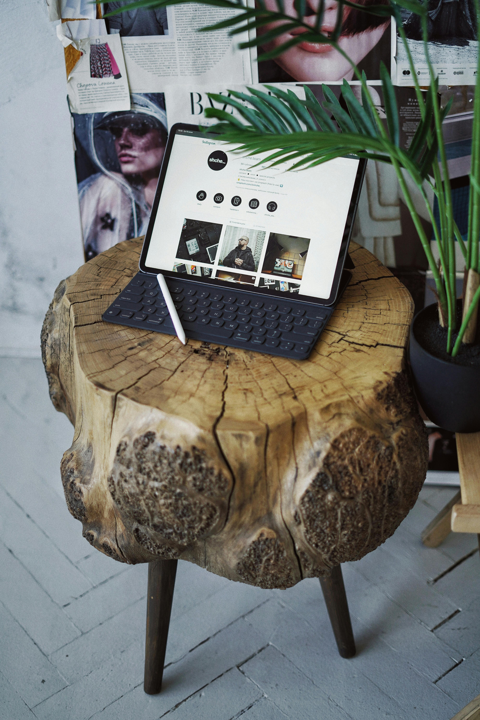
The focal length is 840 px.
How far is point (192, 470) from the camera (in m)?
0.960
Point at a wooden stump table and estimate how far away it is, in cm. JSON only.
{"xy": [236, 441], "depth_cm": 95.5}
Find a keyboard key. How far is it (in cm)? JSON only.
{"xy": [207, 330], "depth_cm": 108.7}
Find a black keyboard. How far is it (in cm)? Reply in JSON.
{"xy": [223, 315], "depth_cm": 110.8}
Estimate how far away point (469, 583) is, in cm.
139.4
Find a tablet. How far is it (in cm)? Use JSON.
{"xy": [252, 219], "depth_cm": 115.9}
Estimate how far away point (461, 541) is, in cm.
147.3
